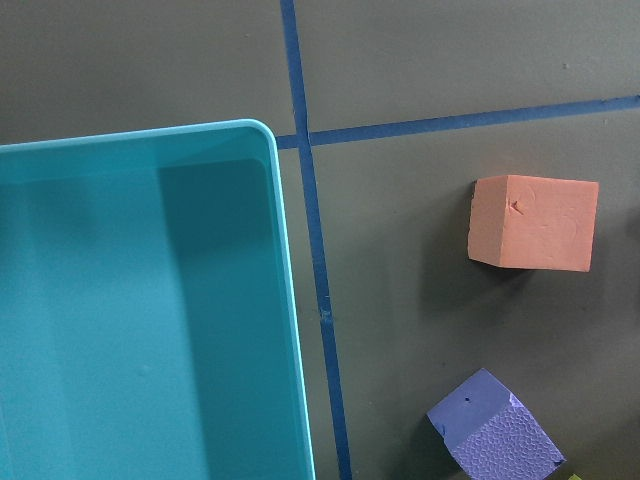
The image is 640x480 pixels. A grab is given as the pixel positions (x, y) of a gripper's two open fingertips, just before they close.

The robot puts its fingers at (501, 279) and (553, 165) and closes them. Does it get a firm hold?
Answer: Yes

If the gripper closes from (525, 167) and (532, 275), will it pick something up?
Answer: Yes

